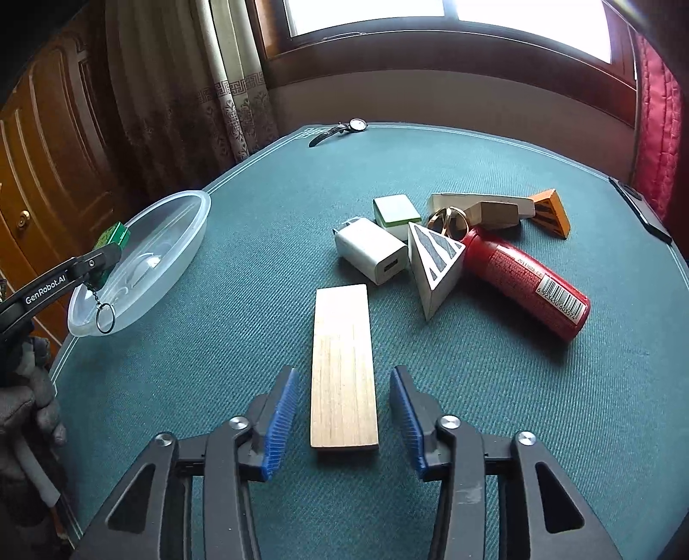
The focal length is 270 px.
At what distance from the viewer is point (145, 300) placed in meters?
0.172

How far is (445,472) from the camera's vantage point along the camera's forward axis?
0.207ft

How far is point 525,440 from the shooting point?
0.064 m

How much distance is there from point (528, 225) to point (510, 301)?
4.03 inches

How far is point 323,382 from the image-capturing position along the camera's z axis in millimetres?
122

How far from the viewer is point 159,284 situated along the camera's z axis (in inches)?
7.02

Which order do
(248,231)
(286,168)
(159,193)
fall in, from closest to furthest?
(248,231) < (286,168) < (159,193)

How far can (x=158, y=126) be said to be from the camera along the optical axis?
1.927 feet

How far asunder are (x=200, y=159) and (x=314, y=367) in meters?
0.950

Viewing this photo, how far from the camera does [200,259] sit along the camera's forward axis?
235 millimetres

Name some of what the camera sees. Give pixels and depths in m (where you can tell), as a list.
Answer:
- tag [112, 236]
- flat wooden block [342, 345]: 0.132 m
- wristwatch [344, 126]: 0.403 m
- bowl [189, 241]: 0.196 m

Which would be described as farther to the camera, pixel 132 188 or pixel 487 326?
pixel 132 188

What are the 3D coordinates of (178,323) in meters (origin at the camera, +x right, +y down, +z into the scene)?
(-0.136, 0.017, 0.184)

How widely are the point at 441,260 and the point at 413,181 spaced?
0.164 metres

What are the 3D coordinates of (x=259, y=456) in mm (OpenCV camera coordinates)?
(-26, 47, 67)

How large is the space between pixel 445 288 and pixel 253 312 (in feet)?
0.416

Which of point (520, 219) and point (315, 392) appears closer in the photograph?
point (315, 392)

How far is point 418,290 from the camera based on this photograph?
0.161 m
